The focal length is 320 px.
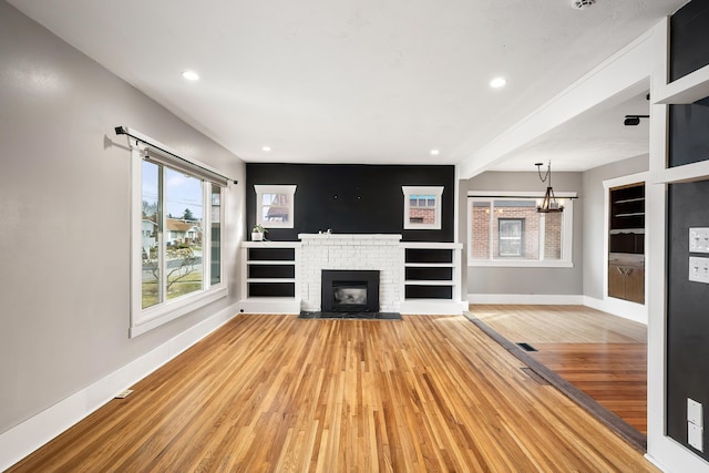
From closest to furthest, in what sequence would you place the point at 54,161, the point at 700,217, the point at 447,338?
the point at 700,217, the point at 54,161, the point at 447,338

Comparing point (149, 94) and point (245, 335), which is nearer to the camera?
point (149, 94)

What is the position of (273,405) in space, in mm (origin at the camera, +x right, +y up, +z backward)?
(-641, -1334, -2490)

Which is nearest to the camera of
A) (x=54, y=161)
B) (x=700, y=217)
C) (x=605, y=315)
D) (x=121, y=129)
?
(x=700, y=217)

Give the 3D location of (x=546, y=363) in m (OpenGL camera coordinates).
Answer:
(2.07, -1.37, -3.41)

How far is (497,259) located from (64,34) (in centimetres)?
690

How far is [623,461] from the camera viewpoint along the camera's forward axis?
191cm

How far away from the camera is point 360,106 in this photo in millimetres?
3230

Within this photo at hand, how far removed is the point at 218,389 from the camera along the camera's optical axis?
2766 millimetres

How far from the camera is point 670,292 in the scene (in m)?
1.84

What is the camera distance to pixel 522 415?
7.86 ft

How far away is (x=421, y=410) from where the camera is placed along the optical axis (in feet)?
8.00

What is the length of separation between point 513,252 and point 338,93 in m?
5.51

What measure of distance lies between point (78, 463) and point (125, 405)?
2.18 feet

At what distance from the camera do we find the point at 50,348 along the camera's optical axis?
81.9 inches

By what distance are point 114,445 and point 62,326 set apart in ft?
2.88

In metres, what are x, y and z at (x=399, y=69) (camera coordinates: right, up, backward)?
(0.35, 1.31, -2.48)

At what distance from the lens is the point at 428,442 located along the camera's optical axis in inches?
80.9

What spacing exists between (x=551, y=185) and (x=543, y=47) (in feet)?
16.4

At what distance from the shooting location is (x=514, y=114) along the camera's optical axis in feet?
11.2

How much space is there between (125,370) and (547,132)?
4.50m

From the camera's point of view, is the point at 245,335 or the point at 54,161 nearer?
the point at 54,161
